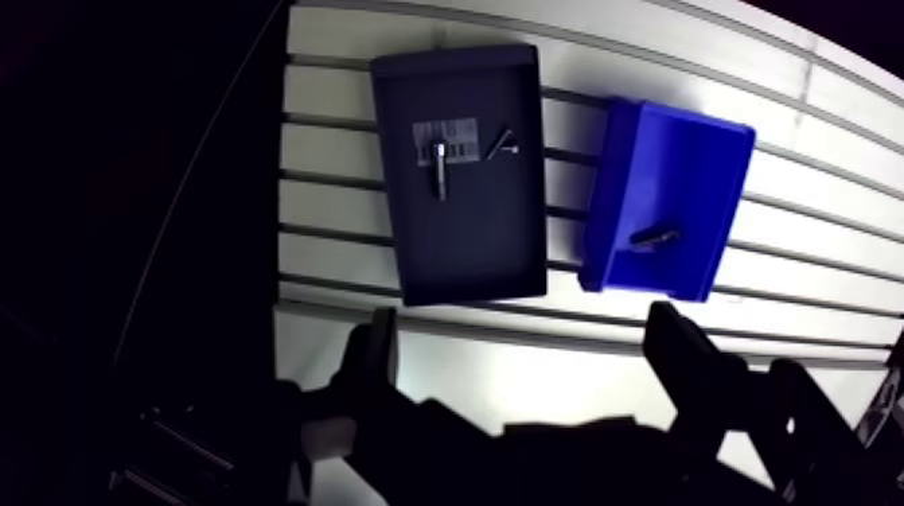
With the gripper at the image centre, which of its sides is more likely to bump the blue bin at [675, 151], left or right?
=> Right.
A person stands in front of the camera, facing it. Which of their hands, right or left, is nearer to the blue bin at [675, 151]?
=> Left.
